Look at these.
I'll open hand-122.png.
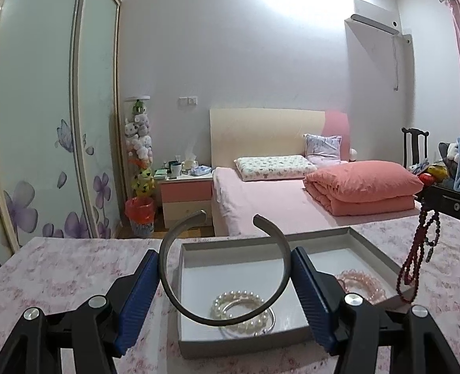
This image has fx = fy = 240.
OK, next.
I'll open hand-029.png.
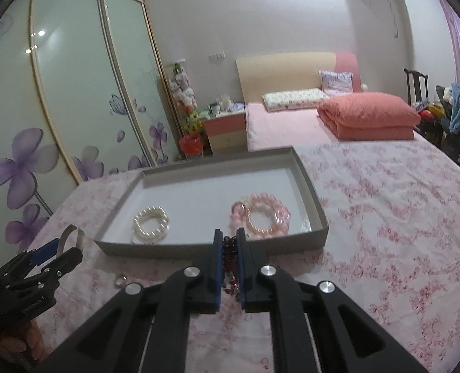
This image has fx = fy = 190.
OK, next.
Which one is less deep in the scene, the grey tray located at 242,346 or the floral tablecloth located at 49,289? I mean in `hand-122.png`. the grey tray
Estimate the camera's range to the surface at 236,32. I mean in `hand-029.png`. 161.5cm
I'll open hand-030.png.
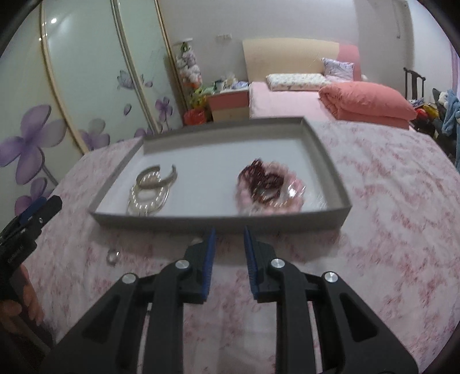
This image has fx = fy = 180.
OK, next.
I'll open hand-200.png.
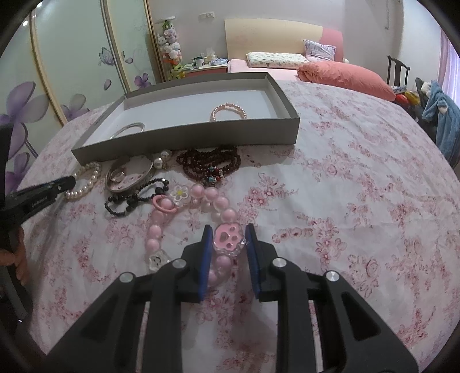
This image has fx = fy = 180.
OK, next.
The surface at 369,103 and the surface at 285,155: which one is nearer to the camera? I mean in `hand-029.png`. the surface at 285,155
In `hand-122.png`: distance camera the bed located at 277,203 149.4cm
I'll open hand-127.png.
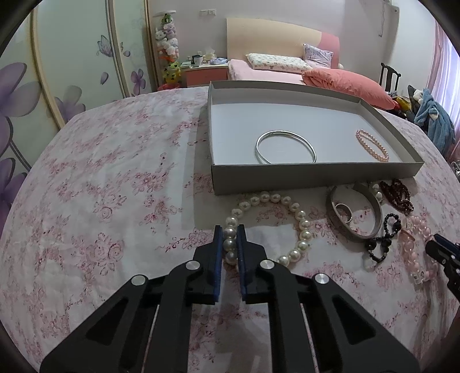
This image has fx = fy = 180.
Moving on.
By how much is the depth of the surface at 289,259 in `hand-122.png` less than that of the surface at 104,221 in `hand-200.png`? 3.4cm
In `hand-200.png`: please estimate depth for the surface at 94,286 10.2cm
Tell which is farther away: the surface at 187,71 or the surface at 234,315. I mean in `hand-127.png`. the surface at 187,71
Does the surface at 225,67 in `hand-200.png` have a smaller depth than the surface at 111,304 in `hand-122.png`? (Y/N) N
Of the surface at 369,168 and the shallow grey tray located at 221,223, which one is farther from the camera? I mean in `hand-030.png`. the surface at 369,168
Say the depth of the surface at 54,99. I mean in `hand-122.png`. 102.5cm
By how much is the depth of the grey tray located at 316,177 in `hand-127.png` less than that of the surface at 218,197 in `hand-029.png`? 17.1cm
